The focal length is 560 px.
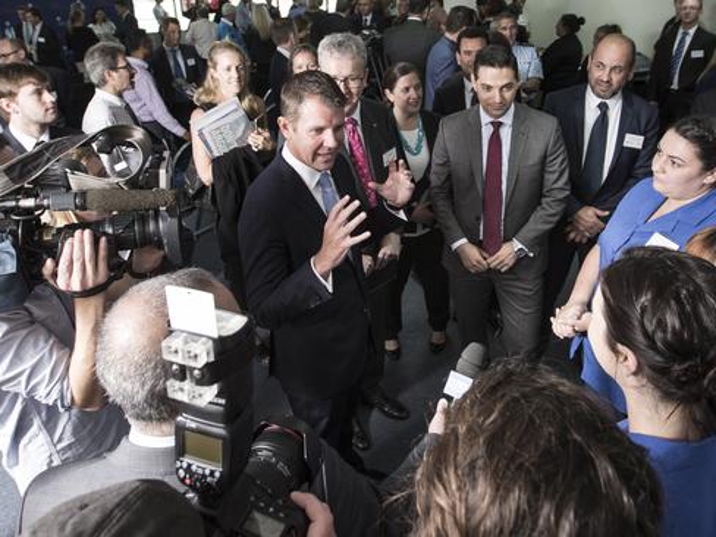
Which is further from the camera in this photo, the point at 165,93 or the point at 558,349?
the point at 165,93

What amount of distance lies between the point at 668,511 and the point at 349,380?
1.22m

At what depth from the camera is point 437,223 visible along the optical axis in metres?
2.75

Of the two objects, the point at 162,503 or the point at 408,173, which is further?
the point at 408,173

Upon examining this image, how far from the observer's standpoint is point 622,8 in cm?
829

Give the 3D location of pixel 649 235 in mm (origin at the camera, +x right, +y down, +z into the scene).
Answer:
(1021, -116, 1953)

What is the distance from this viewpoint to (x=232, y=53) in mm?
3242

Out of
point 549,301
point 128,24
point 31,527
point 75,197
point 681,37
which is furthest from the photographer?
point 128,24

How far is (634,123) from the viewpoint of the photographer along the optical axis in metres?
2.67

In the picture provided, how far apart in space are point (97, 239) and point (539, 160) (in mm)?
1788

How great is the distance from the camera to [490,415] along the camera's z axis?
79 centimetres

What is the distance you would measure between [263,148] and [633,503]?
231cm

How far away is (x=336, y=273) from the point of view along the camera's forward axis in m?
1.93

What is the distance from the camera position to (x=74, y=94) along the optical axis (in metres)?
5.82

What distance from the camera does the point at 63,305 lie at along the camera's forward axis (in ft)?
5.08

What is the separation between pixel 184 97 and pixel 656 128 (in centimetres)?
542

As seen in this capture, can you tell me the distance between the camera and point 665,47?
537cm

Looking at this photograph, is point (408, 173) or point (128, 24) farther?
point (128, 24)

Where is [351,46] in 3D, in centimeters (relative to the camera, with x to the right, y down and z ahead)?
(-3, -105, 265)

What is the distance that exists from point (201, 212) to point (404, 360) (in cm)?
257

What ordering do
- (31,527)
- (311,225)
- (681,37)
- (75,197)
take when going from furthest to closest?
(681,37) → (311,225) → (75,197) → (31,527)

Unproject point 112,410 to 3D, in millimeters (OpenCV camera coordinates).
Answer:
(-712, 411, 1653)

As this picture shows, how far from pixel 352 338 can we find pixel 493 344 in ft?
5.19
